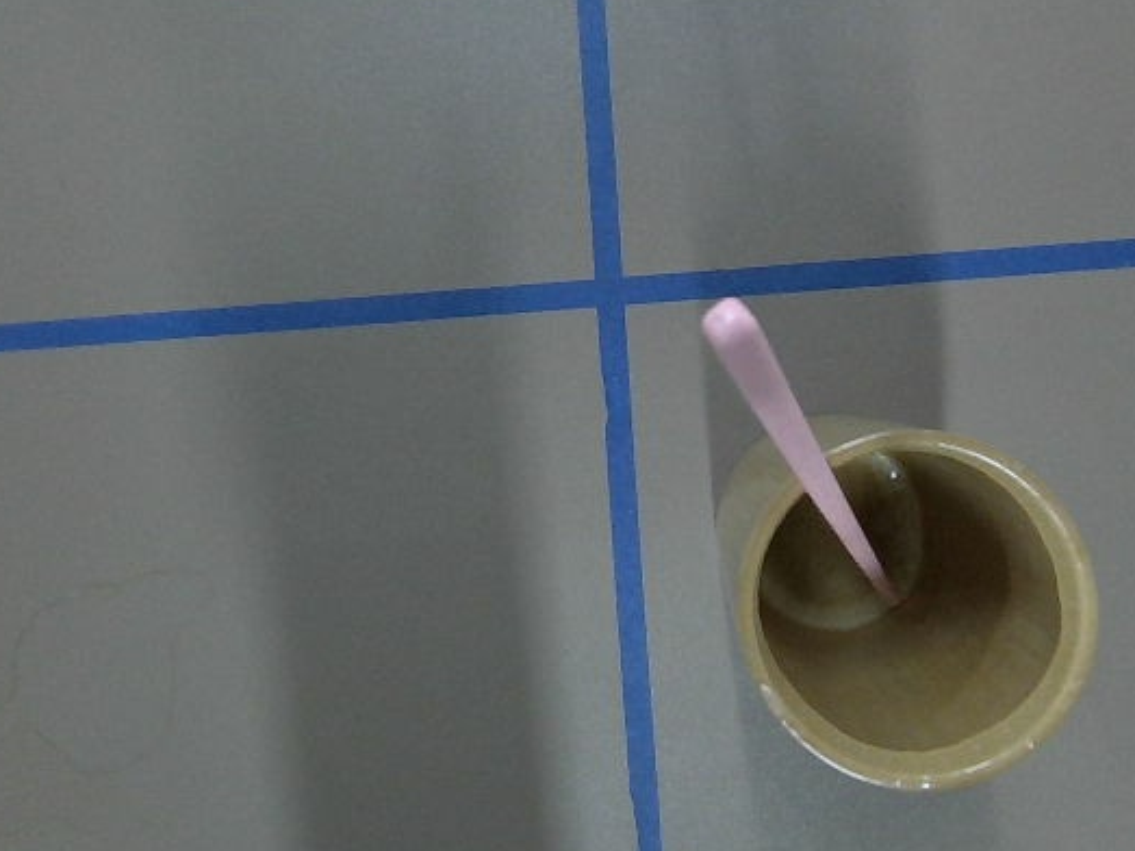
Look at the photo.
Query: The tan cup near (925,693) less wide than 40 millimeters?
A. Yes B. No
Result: B.
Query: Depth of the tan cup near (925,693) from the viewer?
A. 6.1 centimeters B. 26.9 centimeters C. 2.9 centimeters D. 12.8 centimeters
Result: B.
